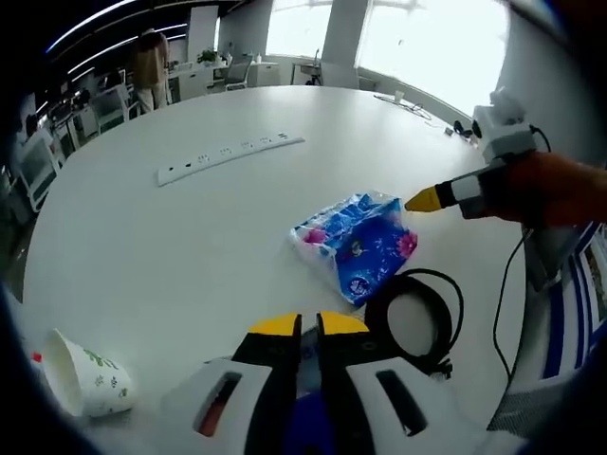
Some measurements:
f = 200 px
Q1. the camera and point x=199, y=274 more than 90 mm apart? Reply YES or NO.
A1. YES

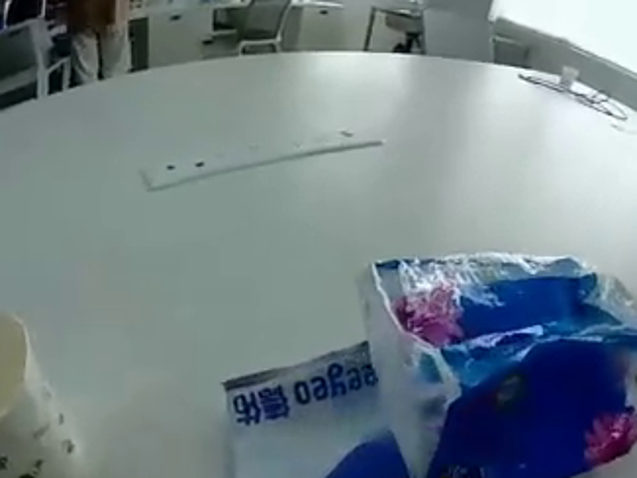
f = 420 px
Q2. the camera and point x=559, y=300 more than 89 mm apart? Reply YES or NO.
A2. YES

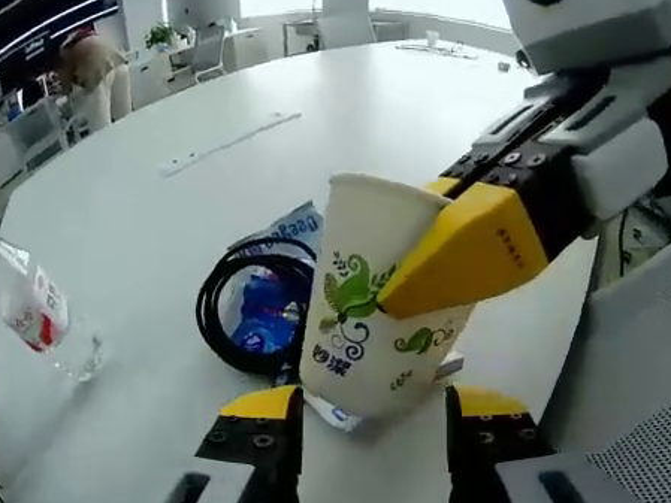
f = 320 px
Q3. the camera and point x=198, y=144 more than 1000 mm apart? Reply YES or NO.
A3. NO

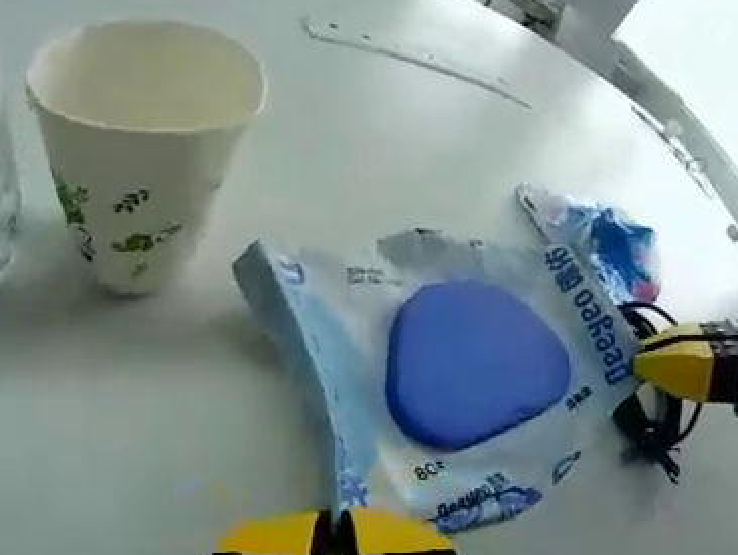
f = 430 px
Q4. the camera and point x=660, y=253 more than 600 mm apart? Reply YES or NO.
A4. NO

